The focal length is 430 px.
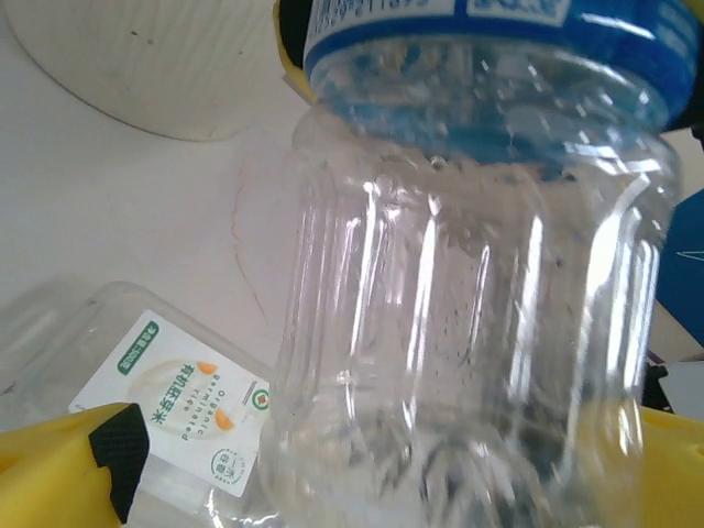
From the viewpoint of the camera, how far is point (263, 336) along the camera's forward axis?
321mm

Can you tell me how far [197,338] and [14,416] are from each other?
0.268ft

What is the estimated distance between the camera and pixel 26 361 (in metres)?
0.22

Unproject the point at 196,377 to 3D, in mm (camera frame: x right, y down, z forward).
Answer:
(-79, 58, 219)

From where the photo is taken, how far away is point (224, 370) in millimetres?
230

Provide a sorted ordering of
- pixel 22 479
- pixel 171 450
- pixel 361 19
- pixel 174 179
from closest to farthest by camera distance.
pixel 22 479
pixel 361 19
pixel 171 450
pixel 174 179

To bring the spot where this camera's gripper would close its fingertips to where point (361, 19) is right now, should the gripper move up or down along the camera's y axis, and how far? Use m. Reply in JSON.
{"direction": "up", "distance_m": 0.084}

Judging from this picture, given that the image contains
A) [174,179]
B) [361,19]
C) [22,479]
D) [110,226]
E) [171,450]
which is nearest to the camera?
[22,479]

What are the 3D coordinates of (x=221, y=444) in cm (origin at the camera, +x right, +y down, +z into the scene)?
(-6.4, 8.8, 21.0)

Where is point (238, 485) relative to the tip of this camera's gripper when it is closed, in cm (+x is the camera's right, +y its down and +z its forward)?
(-5.6, 7.0, 11.0)

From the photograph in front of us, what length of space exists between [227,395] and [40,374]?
0.271ft

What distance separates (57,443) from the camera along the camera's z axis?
0.236 feet

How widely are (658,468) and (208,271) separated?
300 mm

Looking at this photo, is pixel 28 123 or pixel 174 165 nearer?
pixel 28 123

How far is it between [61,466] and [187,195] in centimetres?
30.8

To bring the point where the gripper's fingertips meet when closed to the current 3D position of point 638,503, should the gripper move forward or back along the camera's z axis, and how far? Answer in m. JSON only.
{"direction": "back", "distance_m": 0.019}

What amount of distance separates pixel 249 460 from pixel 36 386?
0.10 metres

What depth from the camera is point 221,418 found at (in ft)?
0.71

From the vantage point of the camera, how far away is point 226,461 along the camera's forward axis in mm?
206

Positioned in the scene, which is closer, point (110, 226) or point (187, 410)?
point (187, 410)

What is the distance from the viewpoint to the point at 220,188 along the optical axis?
0.38 m

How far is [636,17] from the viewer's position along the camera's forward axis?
64mm

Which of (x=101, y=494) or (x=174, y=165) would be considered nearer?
(x=101, y=494)

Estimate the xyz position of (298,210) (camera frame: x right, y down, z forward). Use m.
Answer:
(-0.053, -0.052, 0.429)

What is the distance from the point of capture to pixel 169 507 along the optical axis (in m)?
0.22

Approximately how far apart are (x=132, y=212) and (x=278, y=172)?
167mm

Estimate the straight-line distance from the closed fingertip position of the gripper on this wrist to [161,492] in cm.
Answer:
15.4
